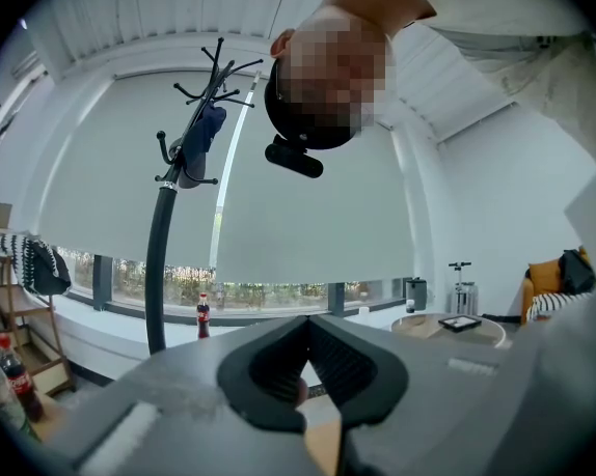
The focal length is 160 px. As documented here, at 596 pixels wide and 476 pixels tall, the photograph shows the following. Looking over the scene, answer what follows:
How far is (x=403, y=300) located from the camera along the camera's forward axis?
1.373m

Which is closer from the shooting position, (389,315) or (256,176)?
(256,176)

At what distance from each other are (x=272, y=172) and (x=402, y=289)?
1724 mm

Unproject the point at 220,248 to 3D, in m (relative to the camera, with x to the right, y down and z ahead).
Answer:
(-0.439, 0.060, 0.839)

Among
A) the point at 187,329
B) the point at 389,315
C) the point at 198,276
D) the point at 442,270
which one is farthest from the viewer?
the point at 442,270

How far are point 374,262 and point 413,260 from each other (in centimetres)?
58.9

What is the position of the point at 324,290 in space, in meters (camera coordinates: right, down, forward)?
(0.208, 0.421, 1.192)

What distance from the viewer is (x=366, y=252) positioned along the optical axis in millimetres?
1155

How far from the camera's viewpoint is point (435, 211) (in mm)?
1317

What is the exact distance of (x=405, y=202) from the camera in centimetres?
144.3

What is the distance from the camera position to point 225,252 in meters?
0.845

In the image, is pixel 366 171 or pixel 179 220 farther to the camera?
pixel 366 171

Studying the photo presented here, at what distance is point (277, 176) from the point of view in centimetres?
101.7

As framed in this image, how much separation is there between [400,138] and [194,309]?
105.96 inches

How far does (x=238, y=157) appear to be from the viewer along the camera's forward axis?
950 mm

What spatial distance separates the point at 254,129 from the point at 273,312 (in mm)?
1357

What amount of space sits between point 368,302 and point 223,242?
133.5cm

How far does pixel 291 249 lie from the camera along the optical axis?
971 mm

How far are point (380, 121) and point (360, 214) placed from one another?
1.424m

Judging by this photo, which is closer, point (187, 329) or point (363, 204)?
point (187, 329)

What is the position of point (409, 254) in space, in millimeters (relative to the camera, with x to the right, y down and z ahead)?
(1102, 167, 1345)

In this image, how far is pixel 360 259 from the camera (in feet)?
3.709

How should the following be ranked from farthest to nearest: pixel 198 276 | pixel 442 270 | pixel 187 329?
pixel 442 270 > pixel 198 276 > pixel 187 329
